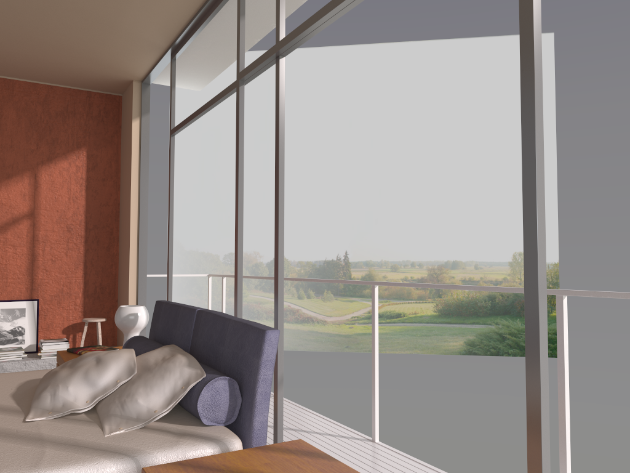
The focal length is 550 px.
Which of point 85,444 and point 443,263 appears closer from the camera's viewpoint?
point 85,444

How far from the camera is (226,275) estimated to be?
5.70 m

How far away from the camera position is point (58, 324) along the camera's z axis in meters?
5.89

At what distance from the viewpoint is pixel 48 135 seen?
592 centimetres

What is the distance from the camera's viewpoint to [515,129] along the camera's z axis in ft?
70.7

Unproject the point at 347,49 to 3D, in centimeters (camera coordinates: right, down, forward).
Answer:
(138, -780, 2280)

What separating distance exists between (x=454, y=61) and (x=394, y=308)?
33.6 feet

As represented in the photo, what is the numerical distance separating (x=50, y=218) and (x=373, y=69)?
1875cm

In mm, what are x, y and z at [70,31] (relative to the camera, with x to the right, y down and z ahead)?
(-2072, -1734, 4623)

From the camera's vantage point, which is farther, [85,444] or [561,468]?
[561,468]

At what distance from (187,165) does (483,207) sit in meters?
12.5

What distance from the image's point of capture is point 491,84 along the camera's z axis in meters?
21.8

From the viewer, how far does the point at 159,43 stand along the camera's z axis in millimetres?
4866

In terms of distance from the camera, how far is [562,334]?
2324 millimetres

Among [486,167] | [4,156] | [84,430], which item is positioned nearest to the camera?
[84,430]

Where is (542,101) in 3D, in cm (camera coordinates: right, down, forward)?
(66, -39, 158)

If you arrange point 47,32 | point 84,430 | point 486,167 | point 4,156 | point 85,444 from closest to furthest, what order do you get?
1. point 85,444
2. point 84,430
3. point 47,32
4. point 4,156
5. point 486,167

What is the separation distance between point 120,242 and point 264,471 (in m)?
4.98

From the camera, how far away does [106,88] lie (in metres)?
6.11

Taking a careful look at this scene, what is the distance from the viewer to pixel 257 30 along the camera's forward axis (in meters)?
4.60

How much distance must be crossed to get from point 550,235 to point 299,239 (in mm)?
9900

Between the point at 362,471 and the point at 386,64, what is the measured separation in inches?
844

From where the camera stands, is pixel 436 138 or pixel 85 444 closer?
pixel 85 444
